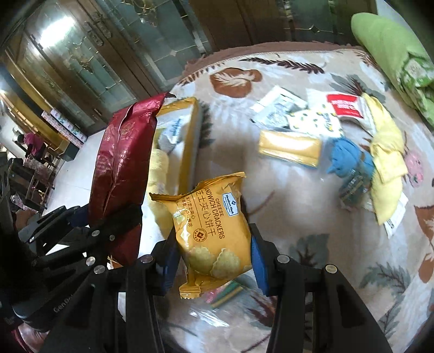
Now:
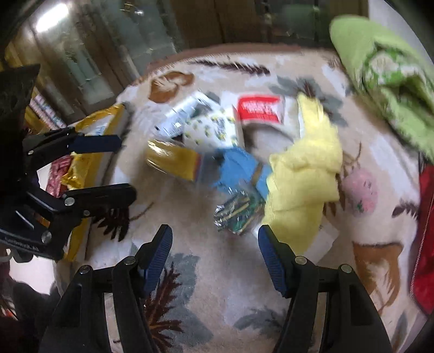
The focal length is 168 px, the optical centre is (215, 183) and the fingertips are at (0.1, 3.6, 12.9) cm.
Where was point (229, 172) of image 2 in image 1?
[345, 158]
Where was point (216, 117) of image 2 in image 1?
[320, 111]
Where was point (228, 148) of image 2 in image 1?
[337, 138]
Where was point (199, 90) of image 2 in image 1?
[275, 86]
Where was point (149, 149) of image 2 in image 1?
[264, 140]
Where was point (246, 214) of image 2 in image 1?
[362, 189]
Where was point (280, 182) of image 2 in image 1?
[382, 162]
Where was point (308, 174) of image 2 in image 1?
[394, 155]
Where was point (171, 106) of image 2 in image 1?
[254, 100]
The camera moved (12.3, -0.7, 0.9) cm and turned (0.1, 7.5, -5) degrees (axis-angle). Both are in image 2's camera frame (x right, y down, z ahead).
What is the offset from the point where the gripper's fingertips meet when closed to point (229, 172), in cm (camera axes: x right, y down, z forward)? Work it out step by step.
Match in image 1: (345, 158)
Lens distortion: too large to triangulate
Estimated depth ≈ 16.7 cm
Right of the camera = (x - centre x) * depth / focal length = (229 - 215) * 16.7 / 168 = 1.4 cm
Down from the camera = (y - centre y) * depth / focal length = (172 - 183) * 16.7 / 168 = -1.1 cm
From the fingertips = (right, down, depth) - fingertips = (1.4, -1.1, 16.7) - (0.1, 3.6, 12.9) = (1.3, -4.7, 3.8) cm
Between the fingers? no
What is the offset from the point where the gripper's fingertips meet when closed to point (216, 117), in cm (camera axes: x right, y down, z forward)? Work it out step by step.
Match in image 1: (320, 111)
Lens distortion: too large to triangulate
Estimated depth ≈ 18.5 cm
Right of the camera ≈ 0.1 cm
Down from the camera ≈ -7.7 cm
From the fingertips = (right, down, depth) - fingertips = (0.1, -7.7, 18.5) - (0.1, 3.6, 12.9) = (0.0, -11.3, 5.6) cm
Between the fingers? no
